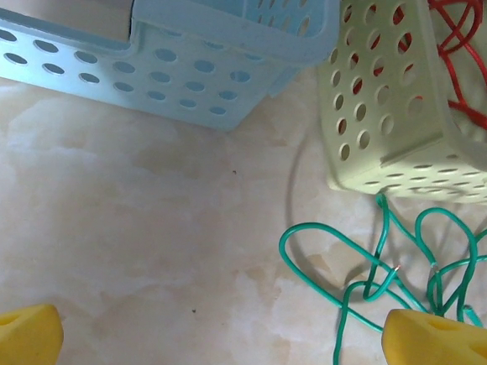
vertical error from the gripper's centerline to the blue basket located at (200, 62), wrist view (cm): 6.6 up
the pale yellow perforated plastic basket located at (395, 140) depth along approach from the fingertips (cm): 7.0
the blue basket located at (200, 62) forward offset from the gripper tips along the gripper's pointing direction (cm): 6.4
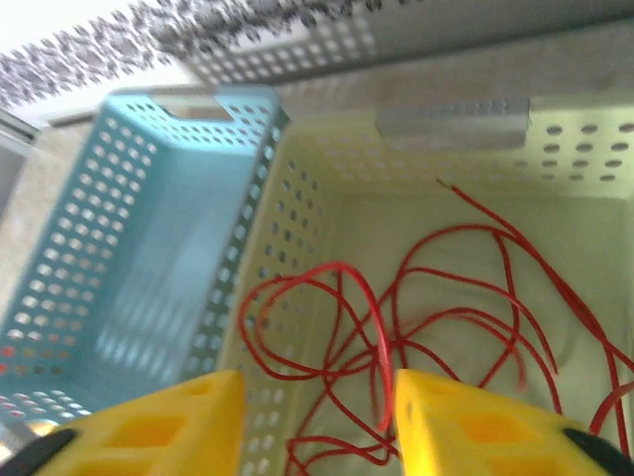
the pale yellow basket located at (349, 197) depth along approach from the fingertips (cm): 21.7
the blue basket located at (115, 317) forward offset from the gripper tips along the gripper's pointing direction (cm): 24.4
